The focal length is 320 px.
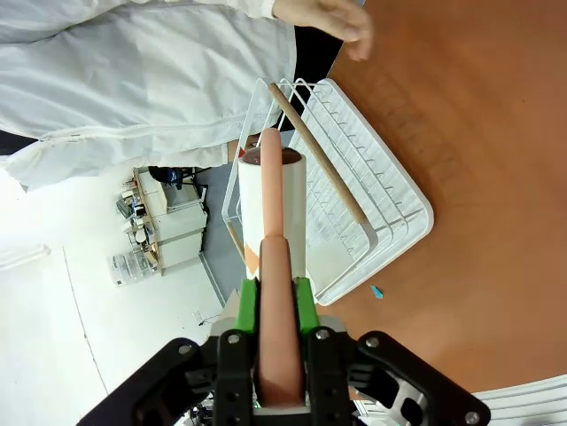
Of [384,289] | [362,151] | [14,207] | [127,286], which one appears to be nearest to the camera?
[362,151]

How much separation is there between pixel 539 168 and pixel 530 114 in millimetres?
61

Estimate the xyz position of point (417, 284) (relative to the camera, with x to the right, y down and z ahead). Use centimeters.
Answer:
(22.3, 10.9, 49.6)

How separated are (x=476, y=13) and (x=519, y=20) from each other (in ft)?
0.191

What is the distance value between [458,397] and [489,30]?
38.2 centimetres

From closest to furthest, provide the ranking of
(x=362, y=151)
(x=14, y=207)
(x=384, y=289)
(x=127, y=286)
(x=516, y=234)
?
1. (x=516, y=234)
2. (x=362, y=151)
3. (x=384, y=289)
4. (x=14, y=207)
5. (x=127, y=286)

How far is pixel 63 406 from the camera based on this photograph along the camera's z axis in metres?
3.130

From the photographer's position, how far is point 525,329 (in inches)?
12.86

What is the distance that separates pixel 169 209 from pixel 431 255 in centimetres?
418.1

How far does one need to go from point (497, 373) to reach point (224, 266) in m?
4.443

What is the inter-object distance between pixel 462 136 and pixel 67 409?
506.7 cm

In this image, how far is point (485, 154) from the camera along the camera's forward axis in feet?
1.095

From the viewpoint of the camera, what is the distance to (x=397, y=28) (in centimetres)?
37.8

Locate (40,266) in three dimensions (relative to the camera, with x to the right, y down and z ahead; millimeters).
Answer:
(-3852, 751, 3988)

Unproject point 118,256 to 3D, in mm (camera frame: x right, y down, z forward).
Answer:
(-2636, 601, 4614)

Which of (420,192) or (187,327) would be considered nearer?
(420,192)

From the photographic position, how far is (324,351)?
0.097m

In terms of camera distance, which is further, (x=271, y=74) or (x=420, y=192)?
(x=271, y=74)

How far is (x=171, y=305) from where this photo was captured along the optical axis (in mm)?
4707

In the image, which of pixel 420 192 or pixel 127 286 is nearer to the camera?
pixel 420 192

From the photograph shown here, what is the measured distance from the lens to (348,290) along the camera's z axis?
650mm

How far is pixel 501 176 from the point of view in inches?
12.71

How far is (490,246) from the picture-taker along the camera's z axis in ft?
1.186
